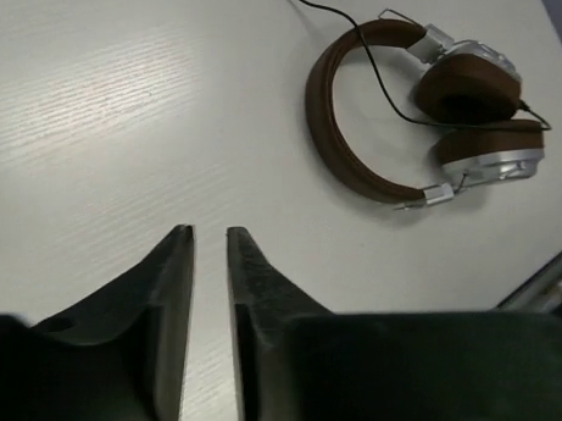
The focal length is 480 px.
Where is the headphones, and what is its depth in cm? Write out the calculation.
Pixel: (468, 89)
Edges: (313, 138), (521, 78)
Size in the image = sqrt((521 - 313)^2 + (138 - 78)^2) = 216 px
Physical size ≈ 17.2 cm
Depth = focal length * physical size / size in the image = 480 * 17.2 / 216 = 38.2 cm
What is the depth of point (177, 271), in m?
0.112
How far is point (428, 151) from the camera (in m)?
0.422
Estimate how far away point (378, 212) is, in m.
0.392
